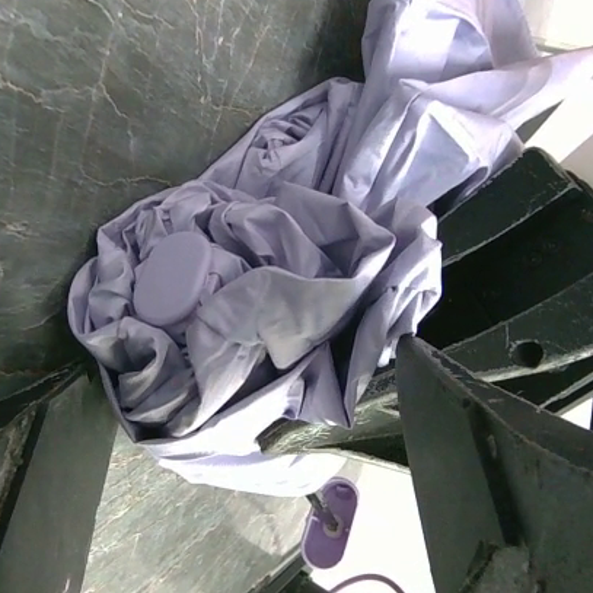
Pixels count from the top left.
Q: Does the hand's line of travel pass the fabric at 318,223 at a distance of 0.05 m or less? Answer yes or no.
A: Yes.
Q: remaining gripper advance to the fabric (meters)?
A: About 0.027 m.
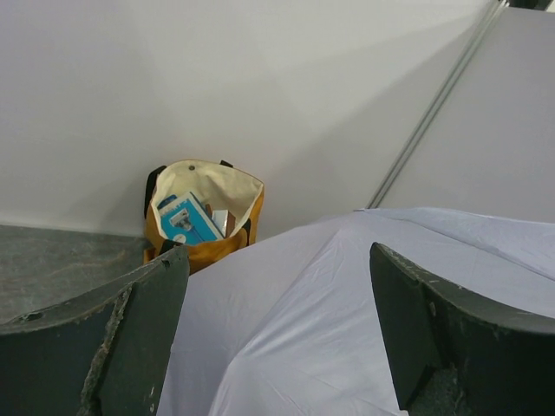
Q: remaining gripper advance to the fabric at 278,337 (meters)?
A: About 0.037 m.
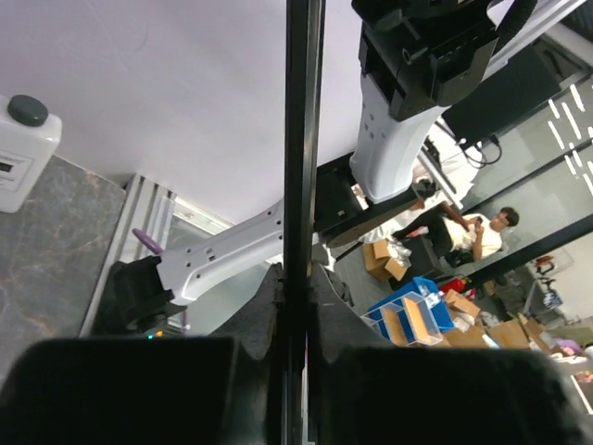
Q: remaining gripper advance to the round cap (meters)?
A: About 0.269 m.
